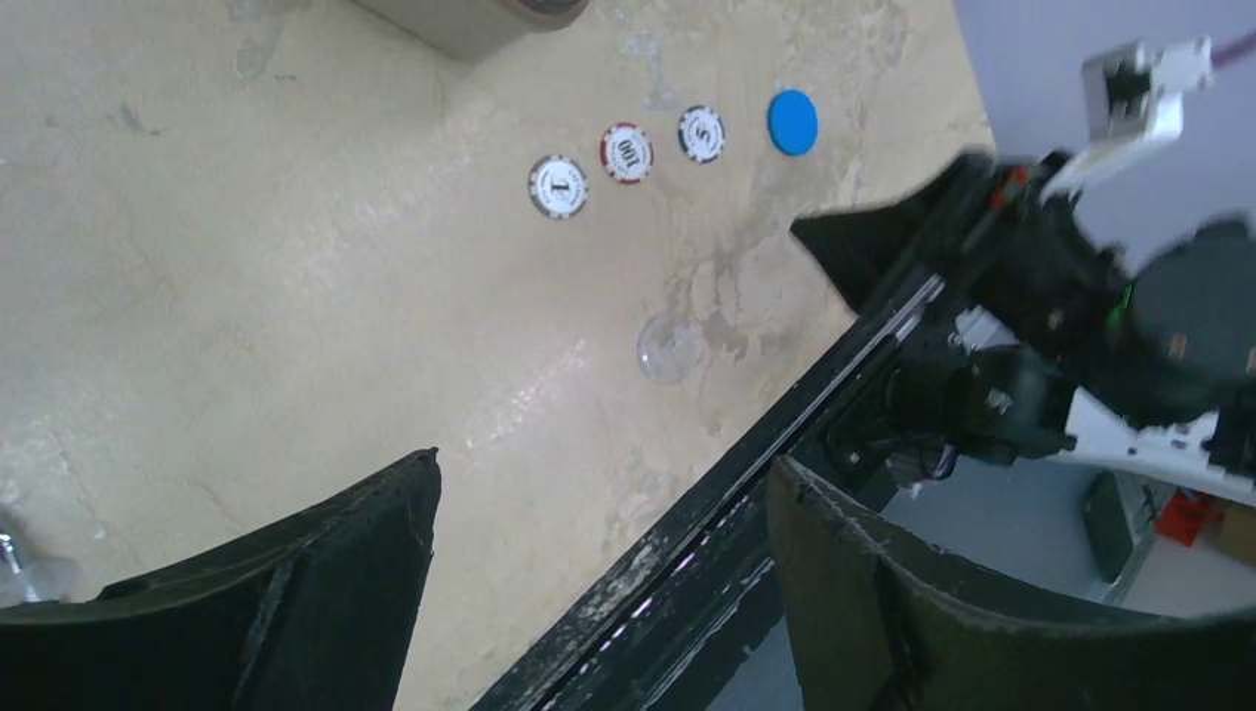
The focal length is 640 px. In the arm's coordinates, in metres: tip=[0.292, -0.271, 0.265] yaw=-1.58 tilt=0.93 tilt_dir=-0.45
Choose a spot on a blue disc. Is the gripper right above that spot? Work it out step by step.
Blue disc: at (791, 111)
Spot straight below the gripper: (399, 388)
Offset right in the picture: about 0.292 m
Offset up in the picture: about 0.211 m
Picture right, in the arm's axes = (cos(yaw), sin(yaw)) = (cos(-1.58), sin(-1.58)) = (-0.009, -1.000)
Picture up, in the arm's axes = (-sin(yaw), cos(yaw)) = (1.000, -0.009)
Move = offset right * picture right + offset up * picture up = 0.292 * (-0.009, -1.000) + 0.211 * (1.000, -0.009) = (0.208, -0.294) m
Goal = tip + move = (0.292, -0.271) + (0.208, -0.294) = (0.500, -0.565) m
Distance to move = sqrt(0.208^2 + (-0.294)^2) = 0.360 m
Lined up (within 0.02 m)? 0.360 >= 0.02, so no
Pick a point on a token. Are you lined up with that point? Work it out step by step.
Token: at (556, 181)
Spot straight below the gripper: (399, 388)
Offset right in the picture: about 0.094 m
Offset up in the picture: about 0.129 m
Picture right, in the arm's axes = (cos(yaw), sin(yaw)) = (cos(-1.58), sin(-1.58)) = (-0.009, -1.000)
Picture up, in the arm's axes = (-sin(yaw), cos(yaw)) = (1.000, -0.009)
Move = offset right * picture right + offset up * picture up = 0.094 * (-0.009, -1.000) + 0.129 * (1.000, -0.009) = (0.128, -0.095) m
Goal = tip + move = (0.292, -0.271) + (0.128, -0.095) = (0.420, -0.366) m
Distance to move = sqrt(0.128^2 + (-0.095)^2) = 0.159 m
Lined up (within 0.02 m)? 0.159 >= 0.02, so no
